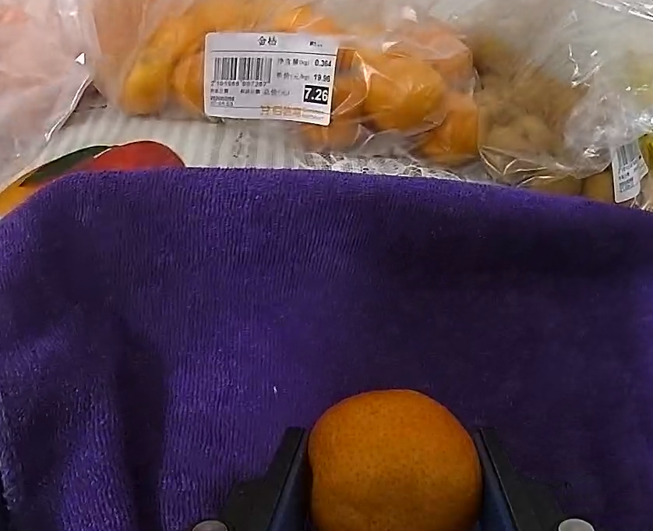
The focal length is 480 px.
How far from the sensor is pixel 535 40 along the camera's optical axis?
0.518ft

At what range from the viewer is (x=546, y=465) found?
0.128 m

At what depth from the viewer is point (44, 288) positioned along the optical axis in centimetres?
11.3

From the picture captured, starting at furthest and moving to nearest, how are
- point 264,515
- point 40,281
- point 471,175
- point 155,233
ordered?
point 471,175 > point 155,233 > point 40,281 > point 264,515

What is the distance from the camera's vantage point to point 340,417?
10.3 cm

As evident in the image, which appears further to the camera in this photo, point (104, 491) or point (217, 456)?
point (217, 456)

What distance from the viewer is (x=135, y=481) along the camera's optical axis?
0.106 m

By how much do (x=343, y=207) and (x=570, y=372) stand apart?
97 mm

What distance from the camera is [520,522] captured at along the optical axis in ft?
0.230

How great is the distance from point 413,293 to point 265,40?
115mm

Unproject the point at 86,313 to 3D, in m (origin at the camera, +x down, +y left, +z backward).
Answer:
(0.012, 0.067, -0.120)

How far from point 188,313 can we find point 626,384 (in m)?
0.155

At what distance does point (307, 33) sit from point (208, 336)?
12.0 centimetres

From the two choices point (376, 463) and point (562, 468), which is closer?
point (376, 463)

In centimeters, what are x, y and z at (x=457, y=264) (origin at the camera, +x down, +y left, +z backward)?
(-0.1, -4.4, -15.6)

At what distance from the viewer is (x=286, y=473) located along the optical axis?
9.2cm

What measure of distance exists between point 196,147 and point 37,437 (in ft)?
0.427

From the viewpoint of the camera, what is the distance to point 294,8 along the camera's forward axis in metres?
0.162

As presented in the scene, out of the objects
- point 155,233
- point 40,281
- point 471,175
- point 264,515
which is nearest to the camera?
point 264,515

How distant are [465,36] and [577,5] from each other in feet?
0.177

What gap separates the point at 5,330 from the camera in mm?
97

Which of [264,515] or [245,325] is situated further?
[245,325]

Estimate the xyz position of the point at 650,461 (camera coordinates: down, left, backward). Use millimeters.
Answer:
(68, -114, -131)
